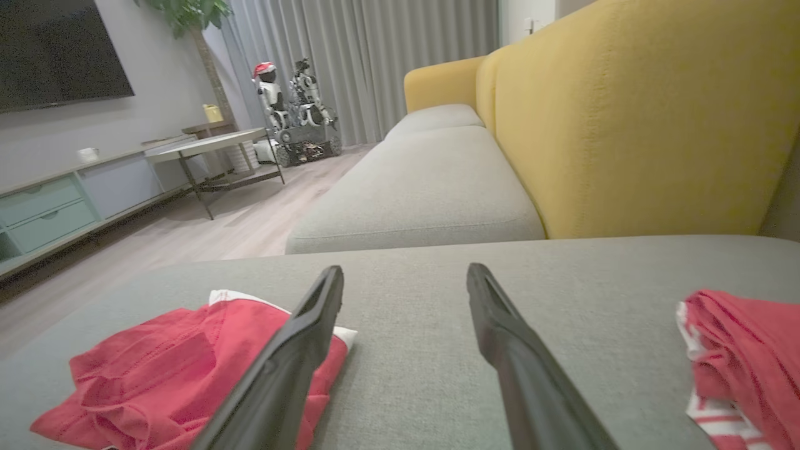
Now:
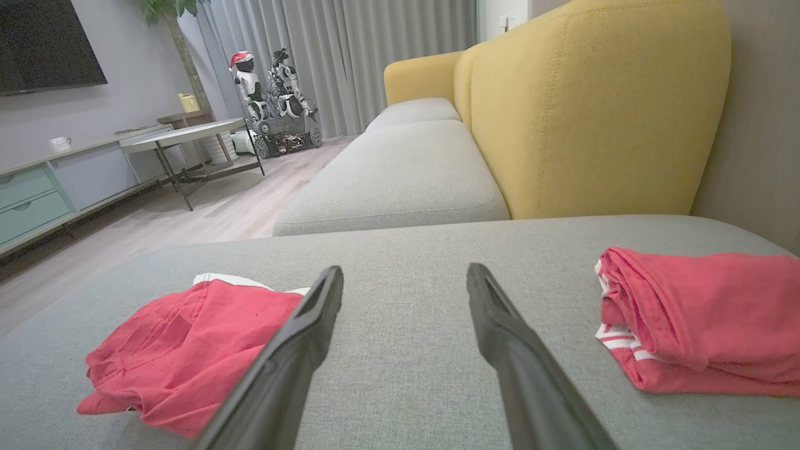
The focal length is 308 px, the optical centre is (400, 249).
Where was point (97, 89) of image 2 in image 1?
[125, 100]
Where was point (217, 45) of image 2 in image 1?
[240, 57]
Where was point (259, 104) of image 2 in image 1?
[280, 113]
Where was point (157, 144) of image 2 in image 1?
[180, 153]
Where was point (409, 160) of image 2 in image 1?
[430, 170]
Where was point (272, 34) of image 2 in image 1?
[294, 45]
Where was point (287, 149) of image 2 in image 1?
[308, 157]
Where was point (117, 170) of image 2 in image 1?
[141, 179]
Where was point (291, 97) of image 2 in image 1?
[312, 107]
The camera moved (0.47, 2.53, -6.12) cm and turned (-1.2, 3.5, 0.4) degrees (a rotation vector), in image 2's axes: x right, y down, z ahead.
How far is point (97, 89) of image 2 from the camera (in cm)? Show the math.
Match in image 1: (125, 100)
Lens distortion: too large to triangulate
Depth by eye ≈ 221.2 cm
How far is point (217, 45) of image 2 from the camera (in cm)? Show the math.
Match in image 1: (240, 57)
Lens distortion: small
Without the rotation = (240, 57) rotated by (1.2, -3.5, -0.4) degrees = (211, 42)
Shift in x = 211 - 217 = -6 px, too small to triangulate
Depth by eye ≈ 339.0 cm
